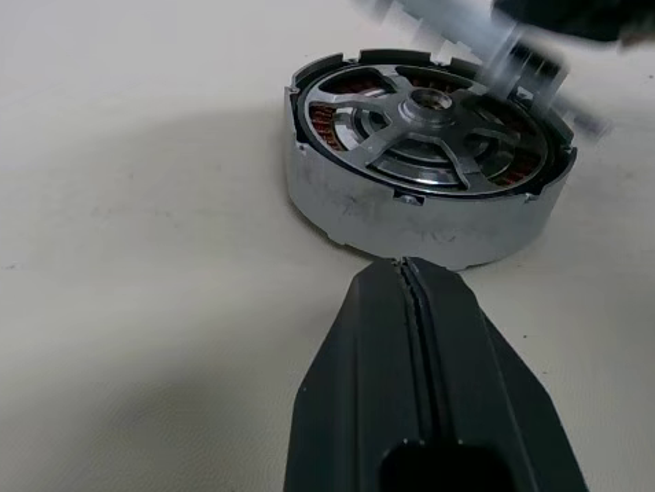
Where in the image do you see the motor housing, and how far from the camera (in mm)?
[381, 206], 144 mm

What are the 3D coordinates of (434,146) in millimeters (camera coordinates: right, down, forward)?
(31, -29, 156)

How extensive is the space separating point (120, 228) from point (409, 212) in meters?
0.080

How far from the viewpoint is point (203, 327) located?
0.133 meters

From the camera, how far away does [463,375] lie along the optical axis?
2.48 inches

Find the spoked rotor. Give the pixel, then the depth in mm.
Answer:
(420, 124), 161 mm

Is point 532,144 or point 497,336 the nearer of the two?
point 497,336

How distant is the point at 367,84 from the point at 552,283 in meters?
0.088

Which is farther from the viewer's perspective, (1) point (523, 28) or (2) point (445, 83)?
(2) point (445, 83)

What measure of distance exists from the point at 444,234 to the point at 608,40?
0.063 meters

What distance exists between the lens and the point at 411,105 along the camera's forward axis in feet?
0.546

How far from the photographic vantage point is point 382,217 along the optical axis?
146 millimetres

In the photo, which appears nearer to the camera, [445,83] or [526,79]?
[526,79]

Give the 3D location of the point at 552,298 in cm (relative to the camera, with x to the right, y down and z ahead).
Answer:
(6.6, 1.5, 15.5)

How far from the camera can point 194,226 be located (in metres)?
0.158

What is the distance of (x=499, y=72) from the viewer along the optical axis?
0.453ft

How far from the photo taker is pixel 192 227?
0.517 ft

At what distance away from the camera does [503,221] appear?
0.483 ft
